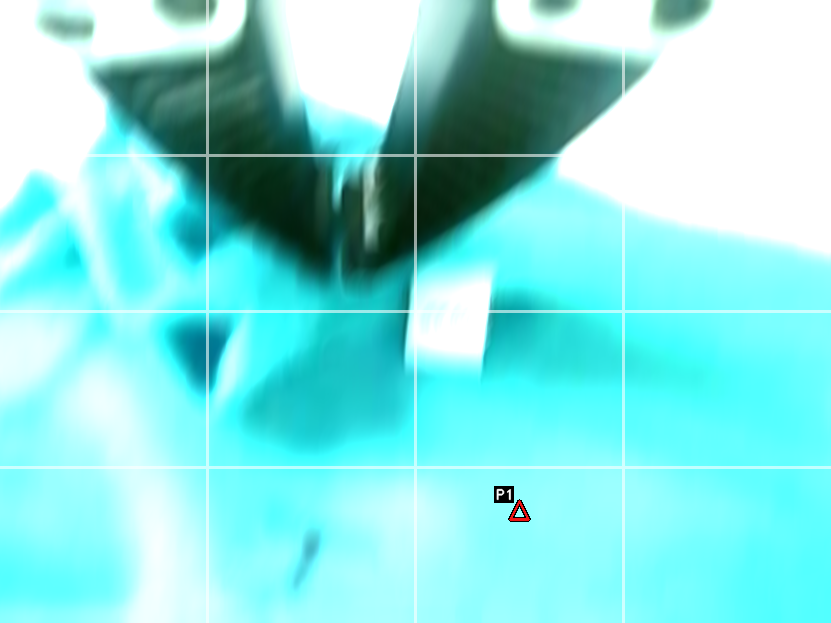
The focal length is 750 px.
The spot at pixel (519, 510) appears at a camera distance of thirteen centimetres.
